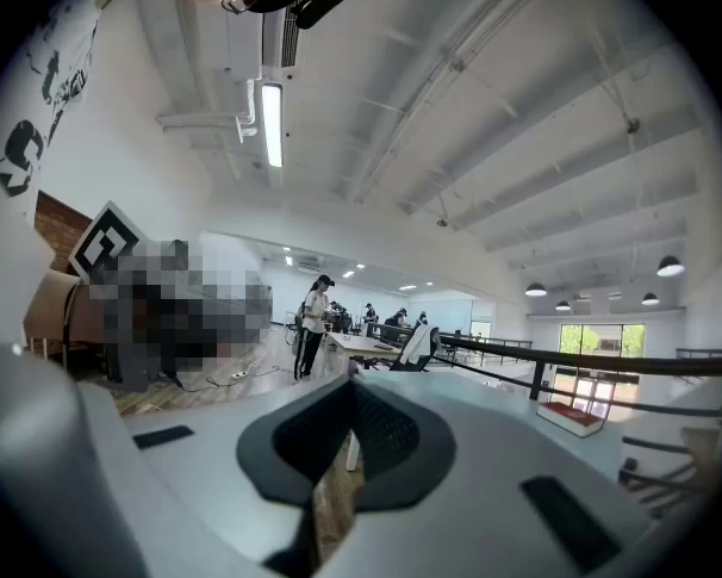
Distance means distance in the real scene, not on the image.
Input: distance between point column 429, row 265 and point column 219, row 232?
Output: 458.0 cm
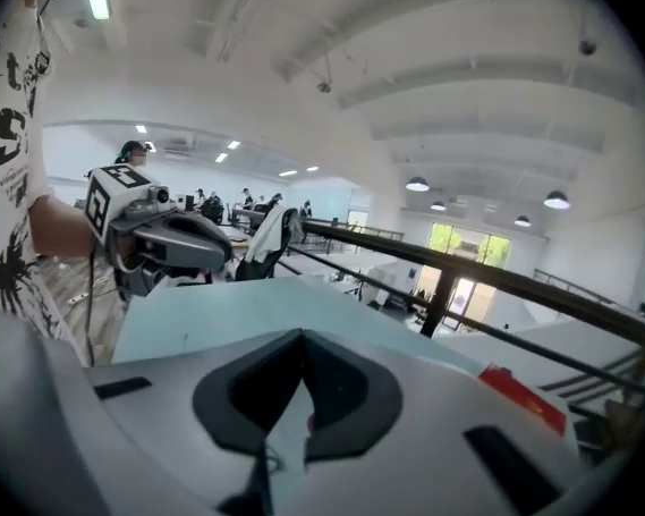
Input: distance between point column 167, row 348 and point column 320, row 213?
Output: 560.8 cm
